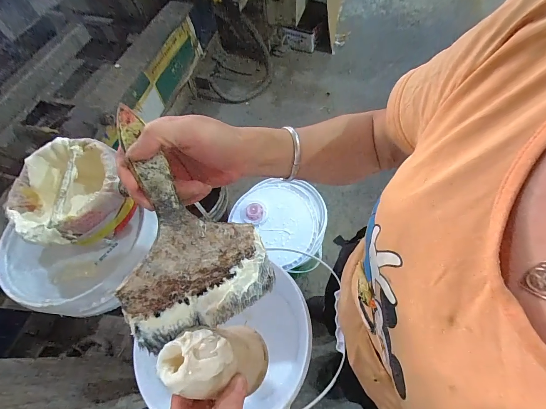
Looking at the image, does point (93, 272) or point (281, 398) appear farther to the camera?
point (281, 398)

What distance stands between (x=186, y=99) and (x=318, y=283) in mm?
1201

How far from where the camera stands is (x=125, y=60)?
1158mm

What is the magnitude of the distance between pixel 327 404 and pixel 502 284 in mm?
1100

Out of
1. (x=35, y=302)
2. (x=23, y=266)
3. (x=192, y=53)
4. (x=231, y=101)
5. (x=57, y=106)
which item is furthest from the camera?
(x=231, y=101)

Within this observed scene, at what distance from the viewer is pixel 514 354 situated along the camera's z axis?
0.134 metres

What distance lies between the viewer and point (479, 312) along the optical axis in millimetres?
150

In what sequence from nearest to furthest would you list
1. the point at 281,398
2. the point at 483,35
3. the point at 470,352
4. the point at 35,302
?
the point at 470,352 → the point at 483,35 → the point at 35,302 → the point at 281,398

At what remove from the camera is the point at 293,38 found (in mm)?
1922

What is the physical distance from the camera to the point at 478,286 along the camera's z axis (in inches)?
6.07

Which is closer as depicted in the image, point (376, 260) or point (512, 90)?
point (512, 90)

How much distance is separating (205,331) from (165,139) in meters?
0.161

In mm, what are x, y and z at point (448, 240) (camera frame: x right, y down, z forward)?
(107, 22, 170)

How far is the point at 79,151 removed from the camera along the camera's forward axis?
498mm

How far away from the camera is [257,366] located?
26.1cm

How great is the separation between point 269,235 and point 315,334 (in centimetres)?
51.0

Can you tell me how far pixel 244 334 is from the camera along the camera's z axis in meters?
0.271

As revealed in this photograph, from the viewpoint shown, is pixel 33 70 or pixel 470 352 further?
pixel 33 70

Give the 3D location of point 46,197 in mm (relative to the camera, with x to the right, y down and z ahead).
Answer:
(-427, -14, 525)

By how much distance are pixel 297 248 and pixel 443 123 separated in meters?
0.696

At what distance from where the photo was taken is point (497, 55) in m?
0.171

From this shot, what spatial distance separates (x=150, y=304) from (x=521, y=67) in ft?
0.967

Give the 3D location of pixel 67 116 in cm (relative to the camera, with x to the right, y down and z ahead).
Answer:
(-68.4, -29.3, 92.9)
